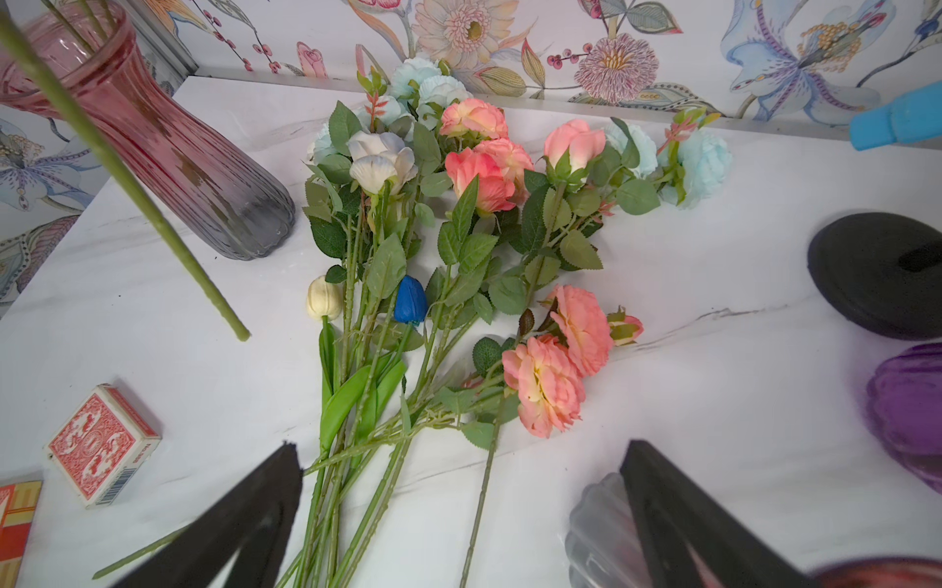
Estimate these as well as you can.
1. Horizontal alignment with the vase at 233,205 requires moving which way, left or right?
Left
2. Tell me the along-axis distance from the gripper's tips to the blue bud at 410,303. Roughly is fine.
21 cm
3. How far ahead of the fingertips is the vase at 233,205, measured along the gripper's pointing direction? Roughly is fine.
27 cm
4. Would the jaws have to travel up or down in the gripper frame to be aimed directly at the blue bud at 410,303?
Down
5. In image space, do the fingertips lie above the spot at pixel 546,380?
No
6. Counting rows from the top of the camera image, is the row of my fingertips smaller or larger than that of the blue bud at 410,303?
Larger
